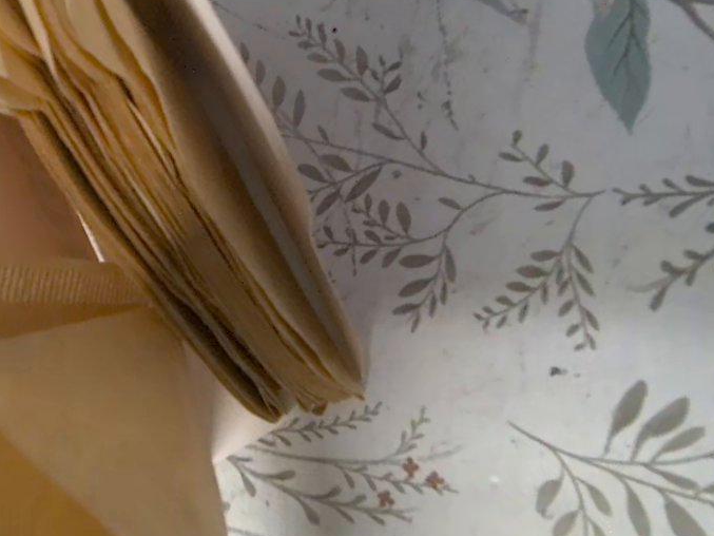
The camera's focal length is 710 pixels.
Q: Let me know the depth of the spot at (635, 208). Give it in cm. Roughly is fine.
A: 19
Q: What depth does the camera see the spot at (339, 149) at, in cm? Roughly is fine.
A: 20
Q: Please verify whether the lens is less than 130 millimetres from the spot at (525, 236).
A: no
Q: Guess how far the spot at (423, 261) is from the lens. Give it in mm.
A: 195
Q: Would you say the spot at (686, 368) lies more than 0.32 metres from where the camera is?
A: no
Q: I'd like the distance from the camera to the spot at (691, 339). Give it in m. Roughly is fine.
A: 0.19
